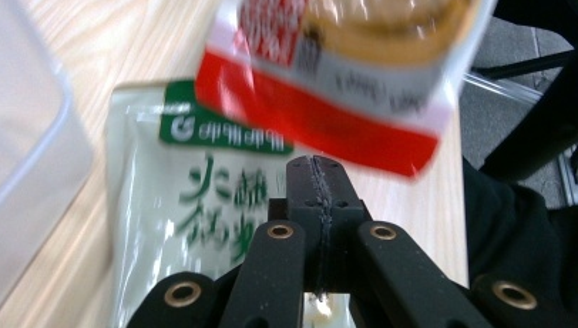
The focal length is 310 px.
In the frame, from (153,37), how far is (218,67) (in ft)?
0.358

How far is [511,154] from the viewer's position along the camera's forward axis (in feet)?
1.176

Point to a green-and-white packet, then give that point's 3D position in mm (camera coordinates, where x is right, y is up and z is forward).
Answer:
(175,206), at (-52, -19, 139)

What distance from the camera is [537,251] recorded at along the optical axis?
0.776 ft

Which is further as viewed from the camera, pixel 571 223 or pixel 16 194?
pixel 571 223

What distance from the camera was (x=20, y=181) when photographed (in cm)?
9.8

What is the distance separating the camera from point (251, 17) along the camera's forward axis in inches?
4.52

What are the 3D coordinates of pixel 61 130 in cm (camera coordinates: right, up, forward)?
(-8.2, 1.2, 10.9)

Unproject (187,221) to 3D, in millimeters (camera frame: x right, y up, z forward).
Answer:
(-45, -26, 136)

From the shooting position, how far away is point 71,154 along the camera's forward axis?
123mm

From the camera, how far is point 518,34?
56.89 inches

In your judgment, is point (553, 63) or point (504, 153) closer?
point (504, 153)

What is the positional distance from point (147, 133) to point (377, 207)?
0.128 m

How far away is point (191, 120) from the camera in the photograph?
163 mm

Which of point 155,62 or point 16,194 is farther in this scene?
point 155,62

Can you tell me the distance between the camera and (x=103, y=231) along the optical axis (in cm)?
13.9

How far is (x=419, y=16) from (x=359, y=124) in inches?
1.64

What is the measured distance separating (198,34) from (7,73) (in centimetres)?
10.8
